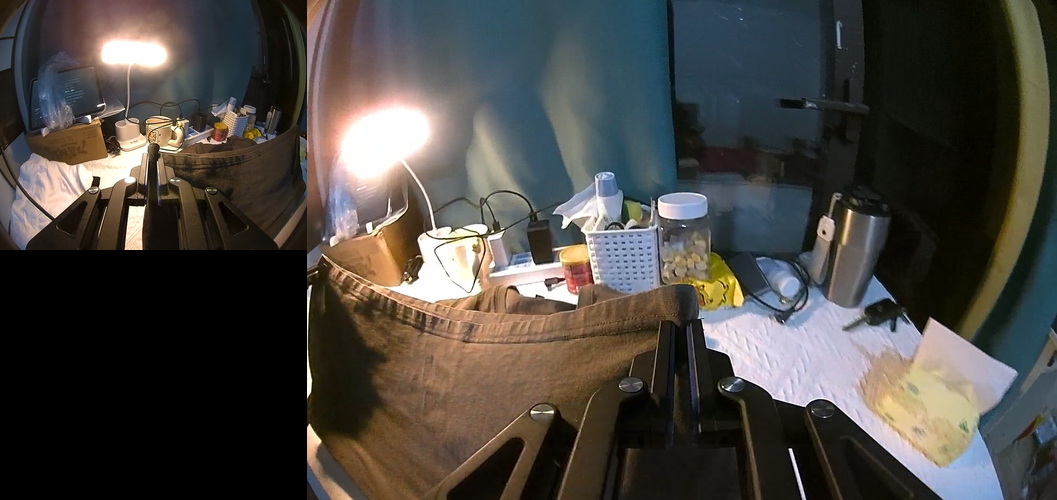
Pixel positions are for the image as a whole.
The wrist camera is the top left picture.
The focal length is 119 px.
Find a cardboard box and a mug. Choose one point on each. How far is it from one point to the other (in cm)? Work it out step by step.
Cardboard box: pixel (67, 142), depth ≈ 26.4 cm
Mug: pixel (159, 131), depth ≈ 38.9 cm
Offset in the image plane ≈ 26.0 cm
Depth offset = 38.9 - 26.4 = 12.5 cm
Total distance = sqrt(offset in the image plane^2 + depth offset^2) = sqrt(26.0^2 + 12.5^2) = 28.8 cm
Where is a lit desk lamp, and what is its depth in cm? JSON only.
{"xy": [132, 52], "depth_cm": 22.1}
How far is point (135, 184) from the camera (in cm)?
7.3
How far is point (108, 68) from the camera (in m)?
0.320
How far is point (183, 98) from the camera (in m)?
0.416
